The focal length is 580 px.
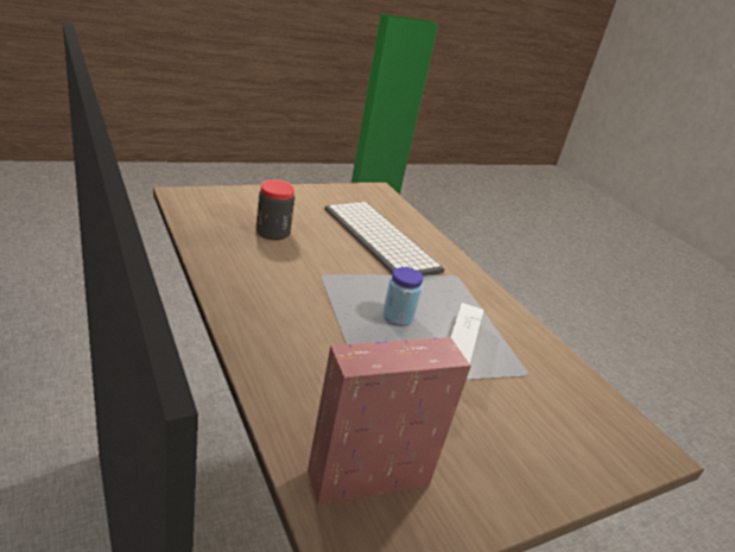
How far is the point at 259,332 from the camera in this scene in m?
1.048

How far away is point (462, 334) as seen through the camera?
1089 millimetres

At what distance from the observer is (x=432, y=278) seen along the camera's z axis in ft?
4.347

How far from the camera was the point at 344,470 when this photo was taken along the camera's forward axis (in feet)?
2.431

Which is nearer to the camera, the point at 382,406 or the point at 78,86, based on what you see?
the point at 382,406

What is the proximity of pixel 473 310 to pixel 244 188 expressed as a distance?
73.8cm

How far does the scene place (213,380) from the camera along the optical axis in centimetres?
225.0

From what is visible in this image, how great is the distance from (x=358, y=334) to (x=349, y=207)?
0.532m

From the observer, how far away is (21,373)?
2109mm

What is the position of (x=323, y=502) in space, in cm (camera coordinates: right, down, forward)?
(-5.7, 29.8, 76.3)

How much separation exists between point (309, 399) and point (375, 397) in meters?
0.269

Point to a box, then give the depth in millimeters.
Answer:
[384,416], 707 millimeters

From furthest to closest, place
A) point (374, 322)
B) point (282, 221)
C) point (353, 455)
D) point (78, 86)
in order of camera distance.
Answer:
1. point (282, 221)
2. point (374, 322)
3. point (78, 86)
4. point (353, 455)

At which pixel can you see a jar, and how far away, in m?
(403, 296), 1.102 m

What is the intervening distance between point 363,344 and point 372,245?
68.7cm

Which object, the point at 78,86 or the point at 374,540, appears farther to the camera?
the point at 78,86

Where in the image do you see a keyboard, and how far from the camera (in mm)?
(382, 239), 1410 mm

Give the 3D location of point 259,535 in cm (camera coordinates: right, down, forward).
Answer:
(-32.1, 77.4, 173.1)

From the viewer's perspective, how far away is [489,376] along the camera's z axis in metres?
1.055

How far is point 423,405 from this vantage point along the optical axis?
72.1 centimetres
